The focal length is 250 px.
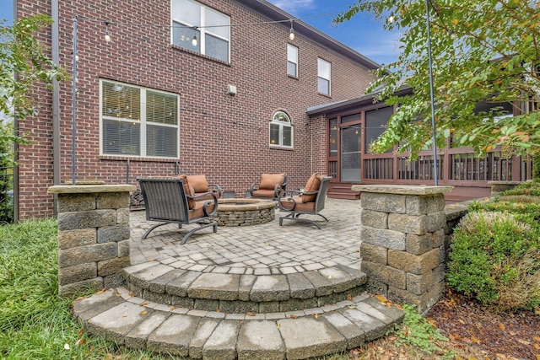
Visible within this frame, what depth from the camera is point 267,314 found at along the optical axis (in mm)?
1886

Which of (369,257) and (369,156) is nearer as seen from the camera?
(369,257)

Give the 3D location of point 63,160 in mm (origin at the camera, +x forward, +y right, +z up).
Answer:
(4859, -3963, 373)

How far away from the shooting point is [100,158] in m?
5.24

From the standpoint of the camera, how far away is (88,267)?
86.4 inches

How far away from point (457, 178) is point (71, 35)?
910 centimetres

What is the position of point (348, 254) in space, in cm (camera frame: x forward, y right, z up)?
(280, 86, -82)

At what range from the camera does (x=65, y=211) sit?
2.12m

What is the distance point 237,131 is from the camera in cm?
730

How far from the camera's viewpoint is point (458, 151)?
6195mm

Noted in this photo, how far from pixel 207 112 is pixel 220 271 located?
5324mm

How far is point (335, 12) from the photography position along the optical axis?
13.5 feet

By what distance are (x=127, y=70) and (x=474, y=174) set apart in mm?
8409

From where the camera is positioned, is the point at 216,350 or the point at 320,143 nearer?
the point at 216,350

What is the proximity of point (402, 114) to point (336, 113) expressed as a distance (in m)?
6.32

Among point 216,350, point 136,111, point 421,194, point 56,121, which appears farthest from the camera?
point 136,111

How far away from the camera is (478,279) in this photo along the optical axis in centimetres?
206

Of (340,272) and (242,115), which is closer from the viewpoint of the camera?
(340,272)

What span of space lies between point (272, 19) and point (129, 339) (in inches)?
358

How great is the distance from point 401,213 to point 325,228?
2.09 m

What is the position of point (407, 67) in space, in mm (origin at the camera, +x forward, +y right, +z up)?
(3344, 1824, 1495)

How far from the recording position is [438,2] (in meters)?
2.42

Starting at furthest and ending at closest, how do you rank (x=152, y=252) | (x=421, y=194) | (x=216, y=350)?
(x=152, y=252), (x=421, y=194), (x=216, y=350)
